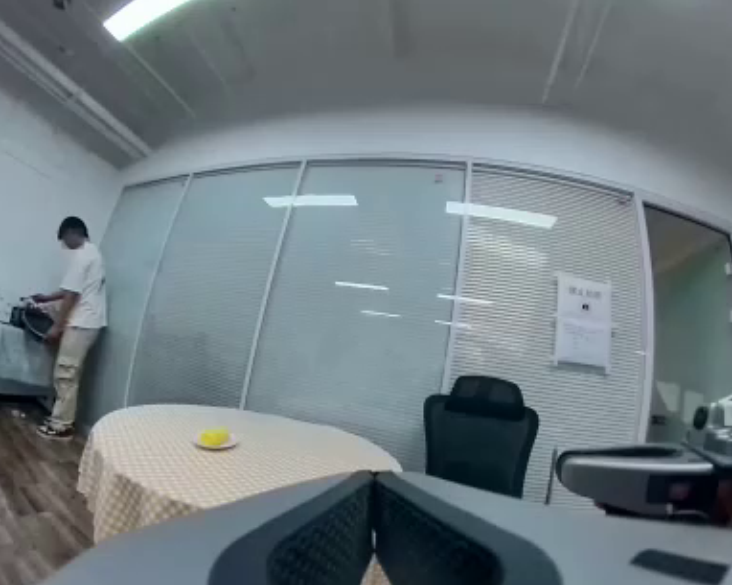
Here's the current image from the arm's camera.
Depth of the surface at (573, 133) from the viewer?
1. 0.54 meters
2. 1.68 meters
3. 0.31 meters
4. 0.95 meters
2
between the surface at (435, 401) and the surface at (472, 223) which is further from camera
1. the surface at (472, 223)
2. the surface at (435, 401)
1
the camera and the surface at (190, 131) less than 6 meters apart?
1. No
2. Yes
2
